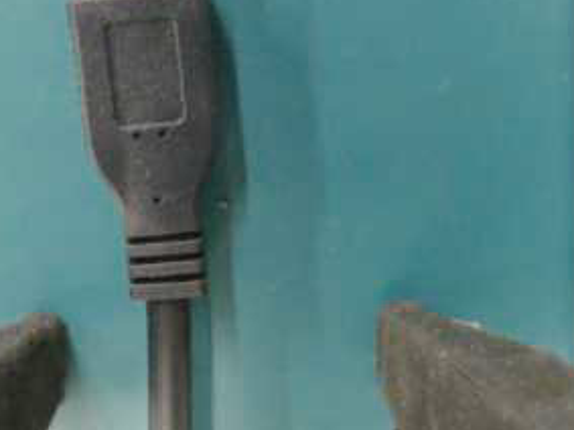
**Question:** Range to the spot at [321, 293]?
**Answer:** approximately 6 inches

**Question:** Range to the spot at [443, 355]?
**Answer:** approximately 5 inches

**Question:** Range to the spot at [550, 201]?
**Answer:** approximately 6 inches

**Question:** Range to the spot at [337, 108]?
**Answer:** approximately 6 inches

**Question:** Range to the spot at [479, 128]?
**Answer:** approximately 6 inches

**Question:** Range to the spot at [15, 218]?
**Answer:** approximately 6 inches

